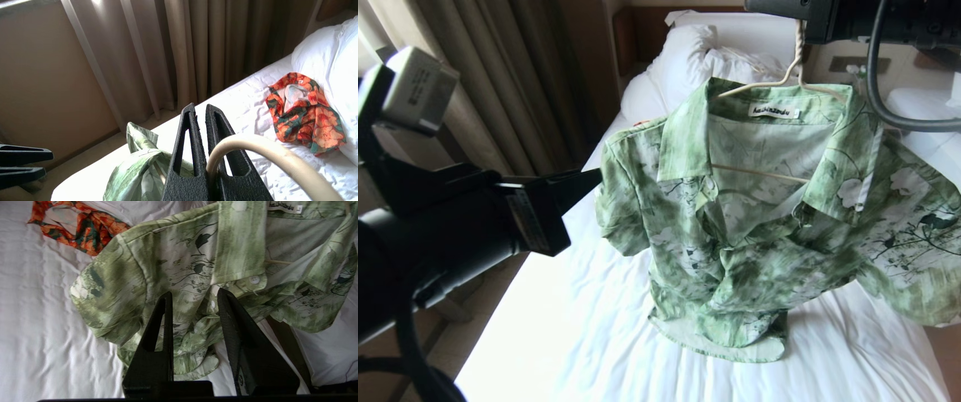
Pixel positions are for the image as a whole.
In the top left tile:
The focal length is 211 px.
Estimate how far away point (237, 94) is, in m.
1.120
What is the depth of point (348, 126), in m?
0.793
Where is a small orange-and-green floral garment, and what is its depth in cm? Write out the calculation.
Position in the image: (303, 111)
Edge pixels: (276, 133), (327, 101)
Size in pixels = √((327 - 276)² + (133 - 101)²) = 60 px
Actual size ≈ 25.4 cm
Depth = focal length × actual size / size in pixels = 211 × 25.4 / 60 = 89.3 cm
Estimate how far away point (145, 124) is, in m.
2.006
